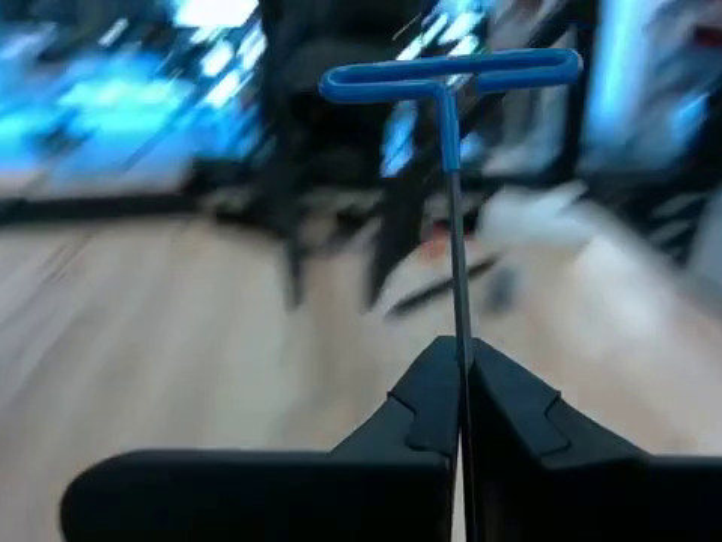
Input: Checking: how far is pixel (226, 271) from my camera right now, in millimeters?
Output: 495
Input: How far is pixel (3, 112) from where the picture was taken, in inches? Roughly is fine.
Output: 141
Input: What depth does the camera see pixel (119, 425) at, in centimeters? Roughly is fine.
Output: 32
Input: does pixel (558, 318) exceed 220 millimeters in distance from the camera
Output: yes
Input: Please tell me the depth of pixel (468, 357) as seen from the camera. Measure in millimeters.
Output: 91
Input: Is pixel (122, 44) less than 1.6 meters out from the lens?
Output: no
